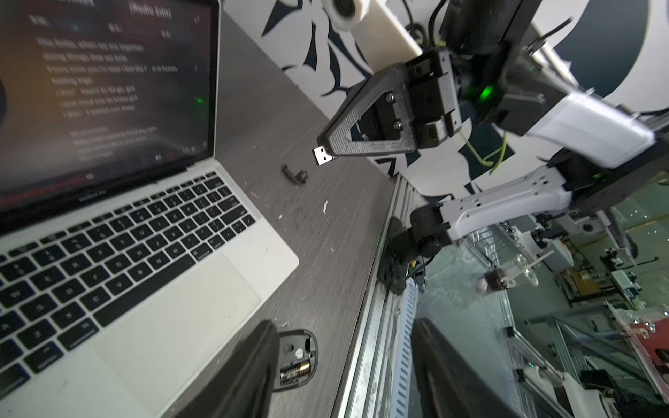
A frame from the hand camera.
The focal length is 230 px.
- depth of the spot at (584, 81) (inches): 21
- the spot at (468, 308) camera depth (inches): 26
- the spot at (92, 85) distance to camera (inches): 8
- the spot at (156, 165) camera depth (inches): 12
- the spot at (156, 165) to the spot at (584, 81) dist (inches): 34
